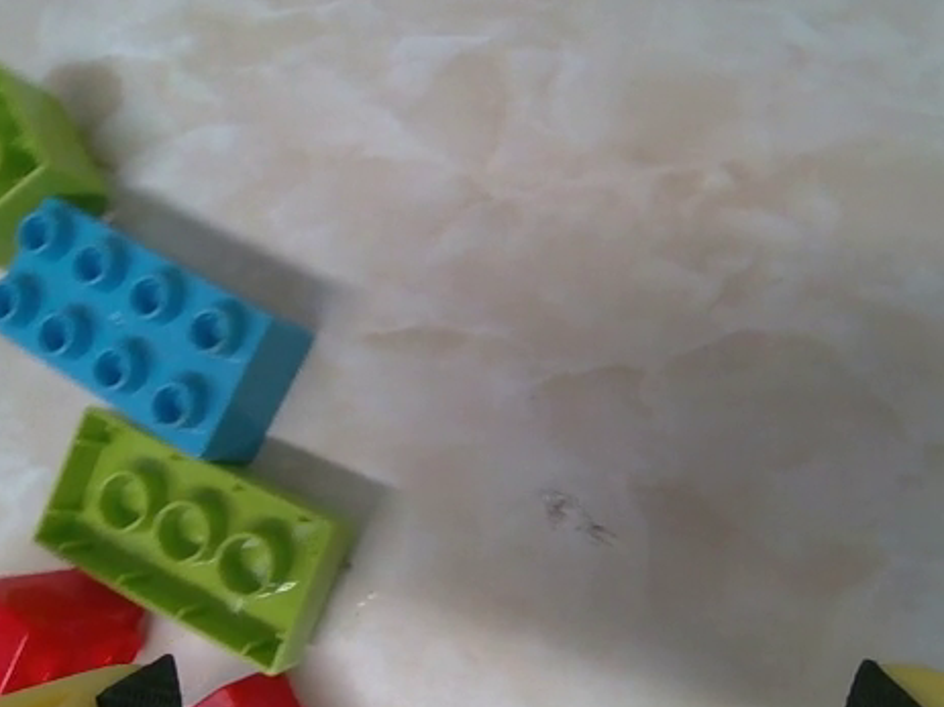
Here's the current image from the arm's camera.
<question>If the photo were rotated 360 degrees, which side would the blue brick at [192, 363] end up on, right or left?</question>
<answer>Left</answer>
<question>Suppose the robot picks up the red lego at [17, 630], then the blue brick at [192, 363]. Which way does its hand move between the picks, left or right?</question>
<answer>Right</answer>
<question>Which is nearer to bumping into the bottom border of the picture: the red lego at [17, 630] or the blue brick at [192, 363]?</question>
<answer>The red lego</answer>
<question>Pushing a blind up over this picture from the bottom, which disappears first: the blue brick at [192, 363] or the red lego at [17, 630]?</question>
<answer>The red lego</answer>
